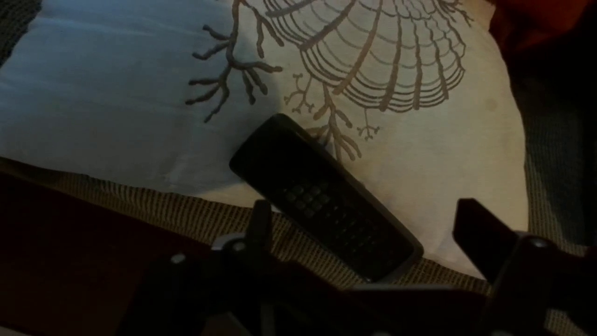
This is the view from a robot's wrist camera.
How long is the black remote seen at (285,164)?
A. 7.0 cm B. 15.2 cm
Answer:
B.
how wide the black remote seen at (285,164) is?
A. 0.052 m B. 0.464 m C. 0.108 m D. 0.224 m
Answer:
A.
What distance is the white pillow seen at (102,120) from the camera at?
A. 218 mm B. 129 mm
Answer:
A.
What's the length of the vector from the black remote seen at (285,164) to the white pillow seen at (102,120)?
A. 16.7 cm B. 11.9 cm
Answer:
B.
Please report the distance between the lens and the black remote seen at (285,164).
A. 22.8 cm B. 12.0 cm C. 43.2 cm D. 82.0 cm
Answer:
A.
